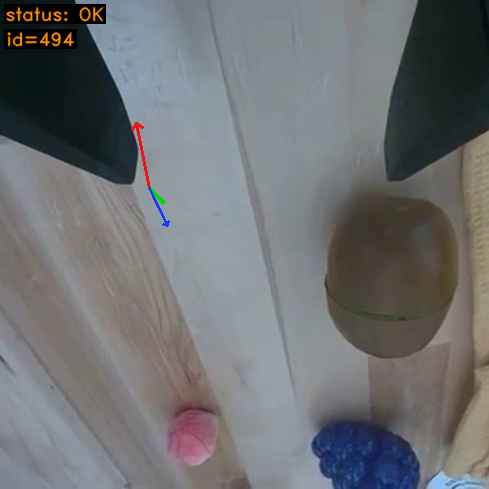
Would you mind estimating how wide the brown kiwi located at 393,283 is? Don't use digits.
Two inches.

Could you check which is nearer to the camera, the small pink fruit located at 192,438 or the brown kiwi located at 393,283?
The brown kiwi.

